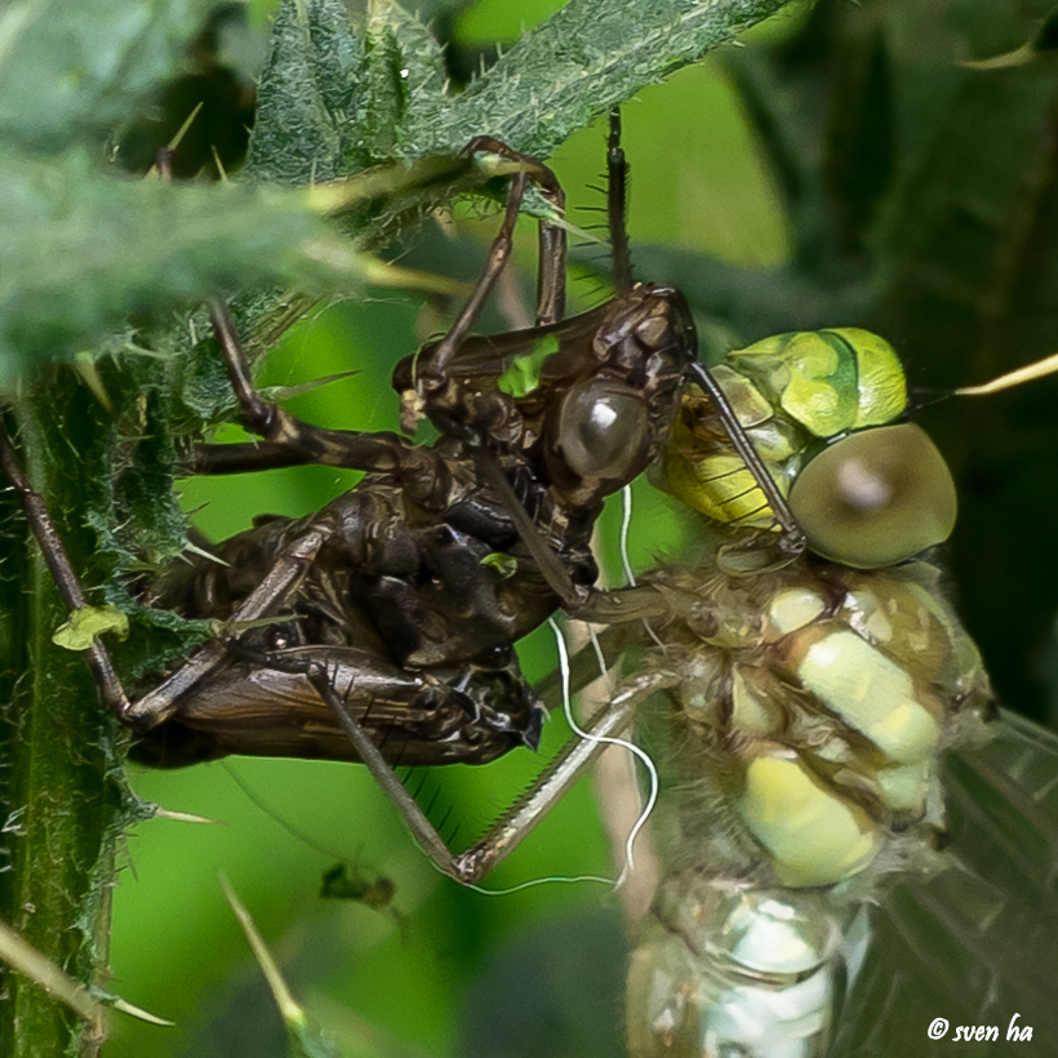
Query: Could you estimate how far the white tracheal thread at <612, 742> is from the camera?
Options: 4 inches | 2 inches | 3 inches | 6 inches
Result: 3 inches
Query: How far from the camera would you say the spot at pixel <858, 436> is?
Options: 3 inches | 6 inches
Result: 3 inches
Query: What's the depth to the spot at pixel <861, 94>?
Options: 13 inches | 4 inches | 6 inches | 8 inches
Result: 4 inches
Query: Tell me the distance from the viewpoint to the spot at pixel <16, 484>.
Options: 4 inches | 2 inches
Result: 2 inches
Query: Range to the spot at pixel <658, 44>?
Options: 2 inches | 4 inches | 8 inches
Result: 2 inches
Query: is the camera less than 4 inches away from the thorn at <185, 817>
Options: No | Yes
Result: Yes
